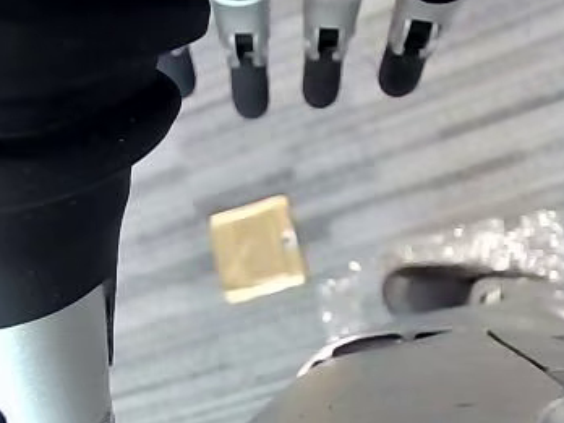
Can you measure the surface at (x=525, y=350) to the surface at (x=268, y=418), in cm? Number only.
14.1
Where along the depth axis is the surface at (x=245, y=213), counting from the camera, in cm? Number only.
61.6
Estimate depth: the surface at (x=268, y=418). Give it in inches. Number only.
4.0
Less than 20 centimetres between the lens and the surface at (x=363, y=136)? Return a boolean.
False
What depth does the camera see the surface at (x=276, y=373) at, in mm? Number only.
604
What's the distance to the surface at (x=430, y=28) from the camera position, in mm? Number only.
138
